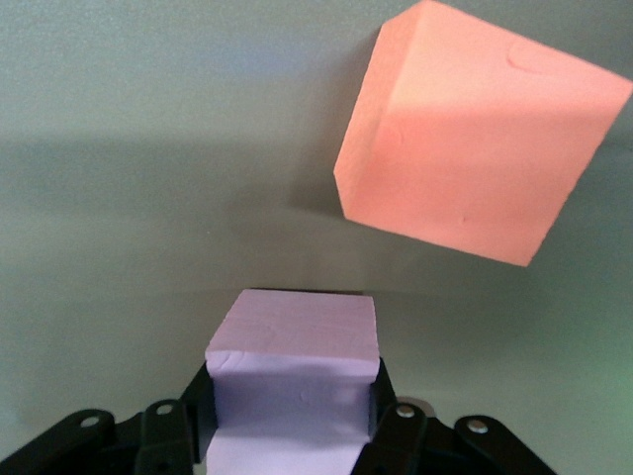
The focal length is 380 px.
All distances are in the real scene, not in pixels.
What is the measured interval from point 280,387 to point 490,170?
95 mm

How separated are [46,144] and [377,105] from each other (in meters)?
0.14

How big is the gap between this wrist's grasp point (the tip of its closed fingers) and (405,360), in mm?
72

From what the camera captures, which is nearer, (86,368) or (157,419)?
(157,419)

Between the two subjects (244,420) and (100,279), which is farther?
(100,279)

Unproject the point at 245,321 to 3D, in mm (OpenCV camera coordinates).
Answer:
(-29, 31, 150)

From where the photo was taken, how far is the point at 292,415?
0.13 meters

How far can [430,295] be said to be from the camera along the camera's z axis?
19.2 centimetres

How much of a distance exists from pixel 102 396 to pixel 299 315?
0.450 feet

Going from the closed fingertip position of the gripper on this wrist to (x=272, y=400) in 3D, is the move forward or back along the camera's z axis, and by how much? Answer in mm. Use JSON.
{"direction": "back", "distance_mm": 33}

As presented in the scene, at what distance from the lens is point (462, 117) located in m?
0.10

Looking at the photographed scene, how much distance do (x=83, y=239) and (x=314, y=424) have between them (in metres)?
0.13

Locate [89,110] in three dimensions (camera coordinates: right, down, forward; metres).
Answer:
(-0.092, -0.052, 0.151)

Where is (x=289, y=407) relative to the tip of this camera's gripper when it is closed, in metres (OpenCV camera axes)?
(0.000, -0.005, -0.032)

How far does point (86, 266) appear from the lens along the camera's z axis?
0.18 metres

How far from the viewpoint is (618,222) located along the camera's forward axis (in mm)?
180

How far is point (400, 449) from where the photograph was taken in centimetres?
9.2

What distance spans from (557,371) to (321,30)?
0.22m

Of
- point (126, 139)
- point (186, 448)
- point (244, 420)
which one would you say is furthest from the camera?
point (126, 139)

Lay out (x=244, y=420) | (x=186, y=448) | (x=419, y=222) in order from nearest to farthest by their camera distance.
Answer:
(x=186, y=448) → (x=419, y=222) → (x=244, y=420)

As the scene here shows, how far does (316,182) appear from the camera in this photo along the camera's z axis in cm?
16.7

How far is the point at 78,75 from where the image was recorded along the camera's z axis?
14.6cm

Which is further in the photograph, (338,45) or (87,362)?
(87,362)

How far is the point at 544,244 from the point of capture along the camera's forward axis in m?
0.18

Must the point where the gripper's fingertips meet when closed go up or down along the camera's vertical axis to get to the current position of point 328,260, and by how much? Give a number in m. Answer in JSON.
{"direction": "up", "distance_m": 0.053}

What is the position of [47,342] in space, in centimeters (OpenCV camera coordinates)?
(-14.0, 5.2, 19.6)

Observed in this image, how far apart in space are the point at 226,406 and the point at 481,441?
0.08 meters
